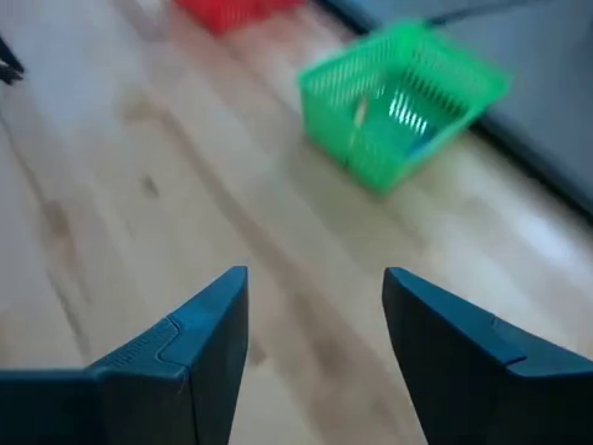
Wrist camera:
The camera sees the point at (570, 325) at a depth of 0.278 metres.
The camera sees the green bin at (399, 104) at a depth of 0.379 metres.
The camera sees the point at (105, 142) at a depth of 0.317 metres.
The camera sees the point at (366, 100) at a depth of 0.374 metres.
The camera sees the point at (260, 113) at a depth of 0.359 metres.
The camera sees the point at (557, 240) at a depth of 0.318 metres.
